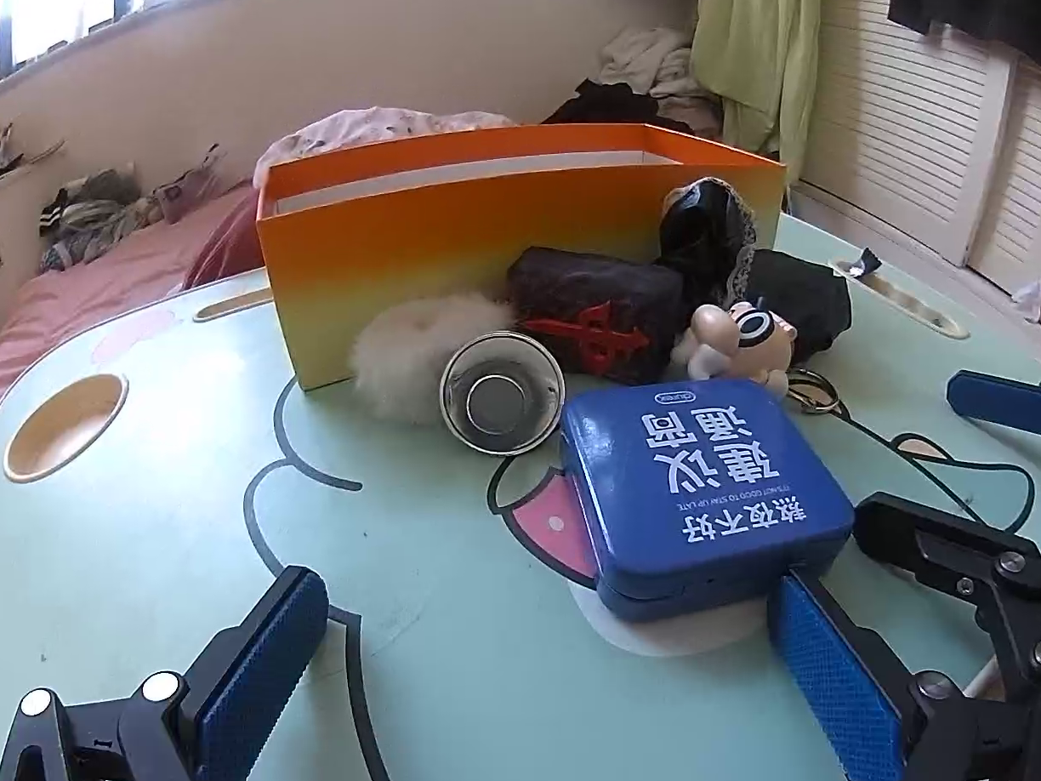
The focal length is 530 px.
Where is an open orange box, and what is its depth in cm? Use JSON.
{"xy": [463, 238], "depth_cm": 17.2}
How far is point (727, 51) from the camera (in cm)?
94.7
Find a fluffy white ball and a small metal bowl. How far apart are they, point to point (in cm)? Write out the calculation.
Fluffy white ball: pixel (412, 357), depth ≈ 15.0 cm
Small metal bowl: pixel (502, 396), depth ≈ 14.8 cm
Gap across the image ≈ 2.9 cm
Depth gap = 15.0 - 14.8 = 0.2 cm
Distance = sqrt(gap across the image^2 + depth gap^2) = sqrt(2.9^2 + 0.2^2) = 2.9 cm
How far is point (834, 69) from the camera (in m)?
0.84
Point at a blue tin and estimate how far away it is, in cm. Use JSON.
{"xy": [706, 489], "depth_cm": 11.7}
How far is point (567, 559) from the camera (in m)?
0.13
